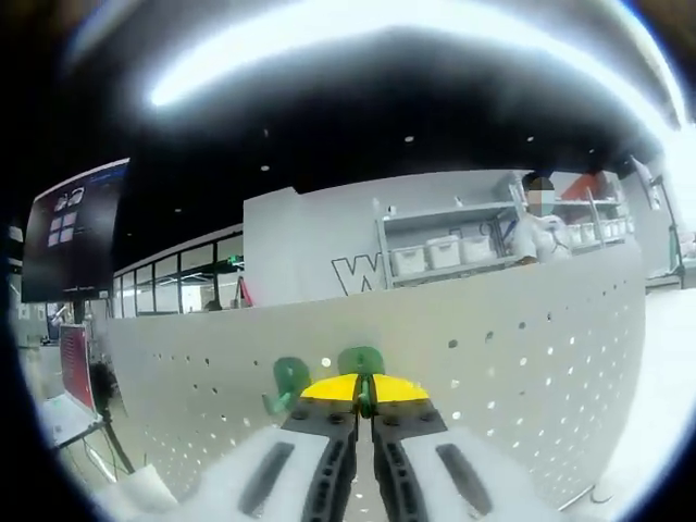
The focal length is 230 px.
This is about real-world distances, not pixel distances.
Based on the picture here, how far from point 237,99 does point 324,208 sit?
171.8 centimetres

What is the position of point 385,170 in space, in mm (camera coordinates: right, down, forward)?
(295, -1219, 2710)

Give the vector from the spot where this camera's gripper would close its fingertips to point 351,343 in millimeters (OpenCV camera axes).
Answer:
(-17, -10, 4)

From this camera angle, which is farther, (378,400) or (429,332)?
(429,332)

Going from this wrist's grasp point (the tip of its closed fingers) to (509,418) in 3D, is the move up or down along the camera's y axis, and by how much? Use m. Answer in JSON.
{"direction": "down", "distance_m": 0.053}

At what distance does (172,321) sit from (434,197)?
9.643 ft

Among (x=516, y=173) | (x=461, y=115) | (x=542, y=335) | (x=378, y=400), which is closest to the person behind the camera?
(x=378, y=400)

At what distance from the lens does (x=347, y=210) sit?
278.1 centimetres

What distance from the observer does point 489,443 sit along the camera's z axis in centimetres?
11.2

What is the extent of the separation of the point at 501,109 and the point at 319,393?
2.79 meters

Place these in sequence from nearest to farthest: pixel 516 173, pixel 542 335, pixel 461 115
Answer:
pixel 542 335, pixel 461 115, pixel 516 173

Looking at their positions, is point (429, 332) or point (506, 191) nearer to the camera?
point (429, 332)

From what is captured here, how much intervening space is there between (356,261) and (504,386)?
2.58 metres

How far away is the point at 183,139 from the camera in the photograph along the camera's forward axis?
147.4 centimetres

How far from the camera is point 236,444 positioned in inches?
5.10

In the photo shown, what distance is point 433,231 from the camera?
258.1 centimetres

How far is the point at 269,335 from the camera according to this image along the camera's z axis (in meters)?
0.14

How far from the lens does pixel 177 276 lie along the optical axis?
3.56 m

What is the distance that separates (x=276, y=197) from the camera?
2.76m

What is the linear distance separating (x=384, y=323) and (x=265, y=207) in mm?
3011

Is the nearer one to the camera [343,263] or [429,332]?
[429,332]

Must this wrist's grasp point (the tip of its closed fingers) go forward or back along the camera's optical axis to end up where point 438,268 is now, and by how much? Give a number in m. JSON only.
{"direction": "forward", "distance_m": 1.845}

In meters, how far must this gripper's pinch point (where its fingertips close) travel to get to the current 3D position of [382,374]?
0.02

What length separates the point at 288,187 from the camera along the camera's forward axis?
9.075 ft

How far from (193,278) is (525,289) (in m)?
4.78

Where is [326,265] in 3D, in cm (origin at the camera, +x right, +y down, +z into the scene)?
(-41.3, -1.3, 268.4)

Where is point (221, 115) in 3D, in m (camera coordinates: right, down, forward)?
(-1.240, -1.334, 1.414)
